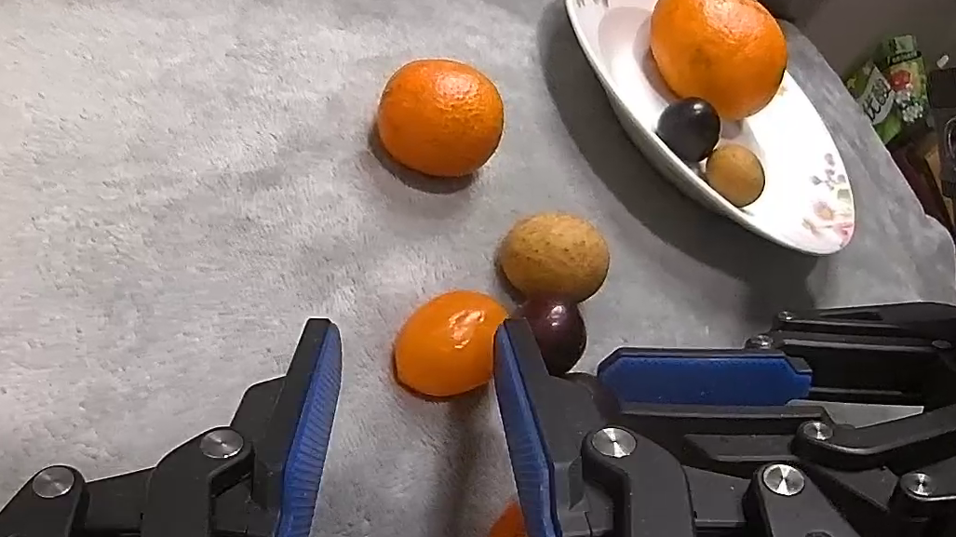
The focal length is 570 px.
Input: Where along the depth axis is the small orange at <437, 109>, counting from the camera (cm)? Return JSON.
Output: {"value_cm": 15.3}
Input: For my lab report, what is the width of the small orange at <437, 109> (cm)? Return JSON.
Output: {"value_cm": 3.6}
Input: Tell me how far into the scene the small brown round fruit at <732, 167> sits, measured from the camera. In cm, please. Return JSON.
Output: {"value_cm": 21.0}
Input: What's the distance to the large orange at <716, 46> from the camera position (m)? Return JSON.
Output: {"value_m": 0.221}
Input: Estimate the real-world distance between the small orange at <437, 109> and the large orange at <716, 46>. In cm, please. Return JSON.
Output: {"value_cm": 14.8}
